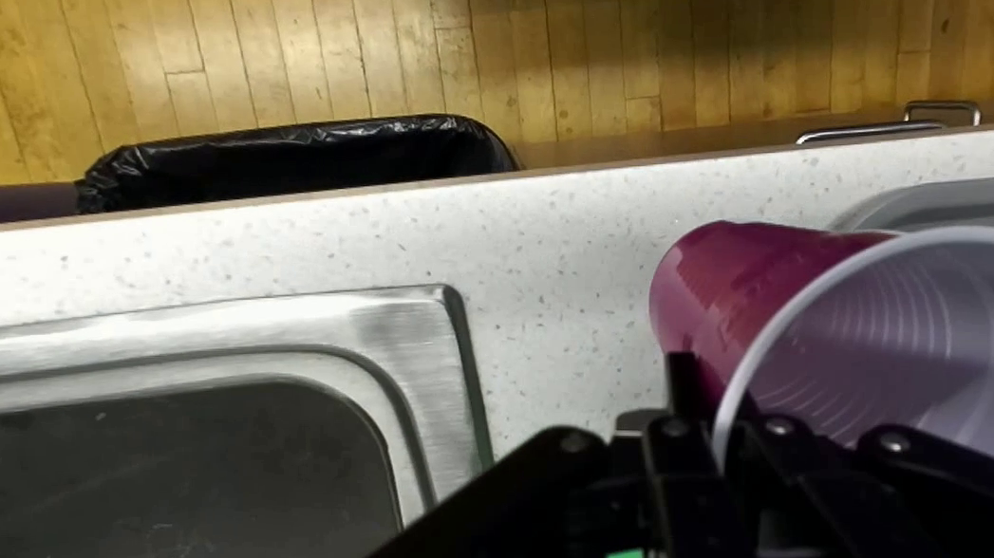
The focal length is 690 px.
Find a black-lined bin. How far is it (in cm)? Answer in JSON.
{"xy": [297, 166], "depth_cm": 63.0}
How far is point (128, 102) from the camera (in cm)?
104.6
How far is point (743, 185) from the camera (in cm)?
31.7
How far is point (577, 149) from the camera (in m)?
1.14
